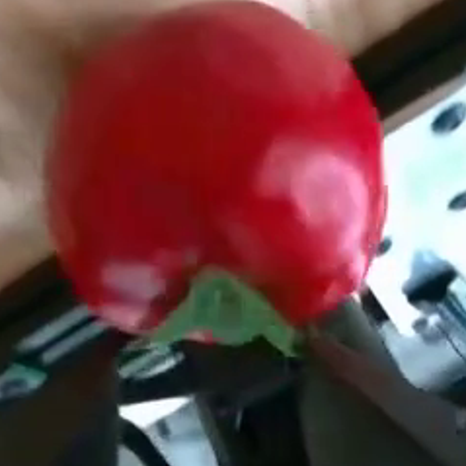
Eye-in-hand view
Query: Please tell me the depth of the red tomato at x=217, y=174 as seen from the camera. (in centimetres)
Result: It's 9.4 centimetres away.
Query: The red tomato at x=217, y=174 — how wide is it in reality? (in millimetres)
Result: Roughly 56 millimetres.
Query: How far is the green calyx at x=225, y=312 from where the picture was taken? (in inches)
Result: Around 3.7 inches.
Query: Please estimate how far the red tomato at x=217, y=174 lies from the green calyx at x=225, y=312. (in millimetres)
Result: Approximately 21 millimetres.
